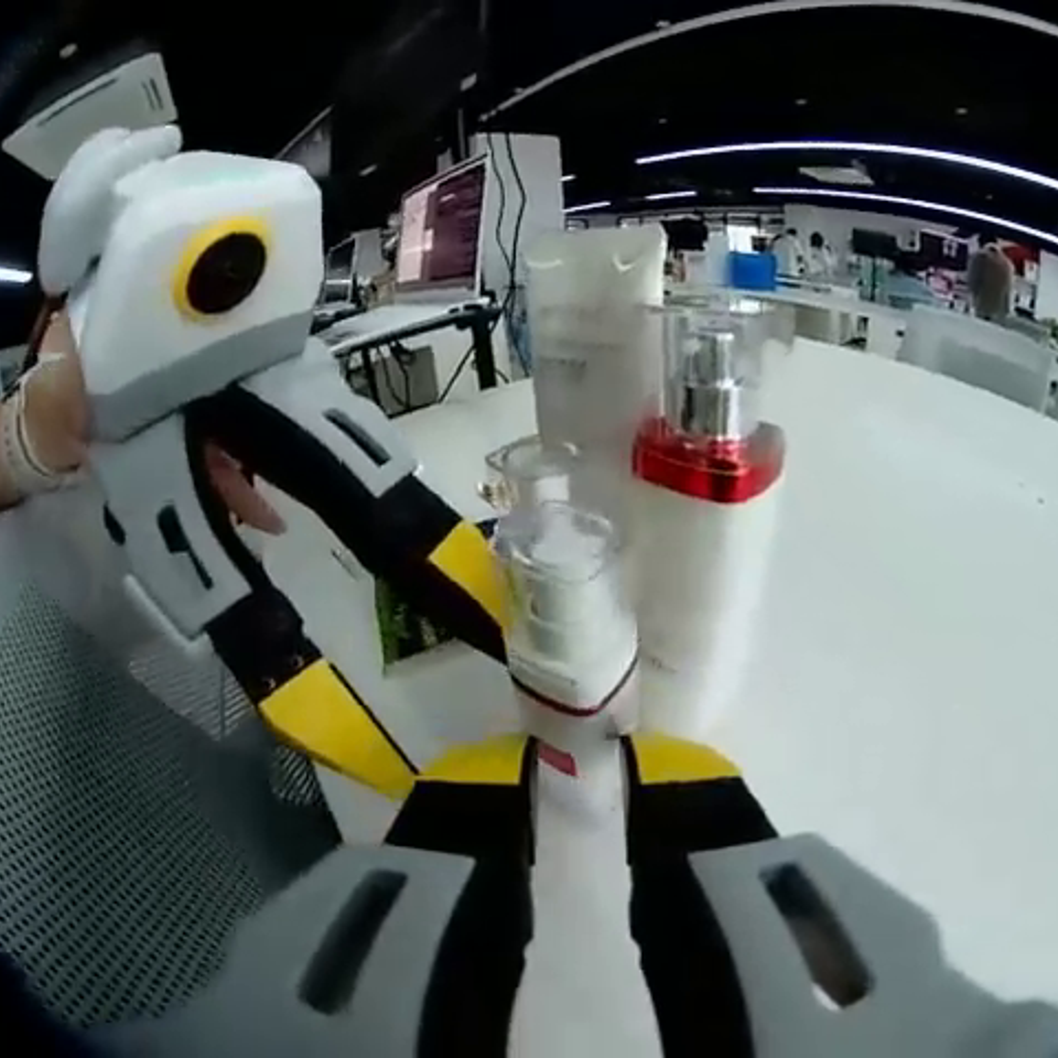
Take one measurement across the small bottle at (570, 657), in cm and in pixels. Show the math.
True span ≈ 3.2 cm
Edges: (507, 663), (635, 651)
Span in pixels = √((635 - 507)² + (663 - 651)²) = 129 px
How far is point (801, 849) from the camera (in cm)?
5.1
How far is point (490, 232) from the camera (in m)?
0.566
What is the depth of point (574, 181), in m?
4.523
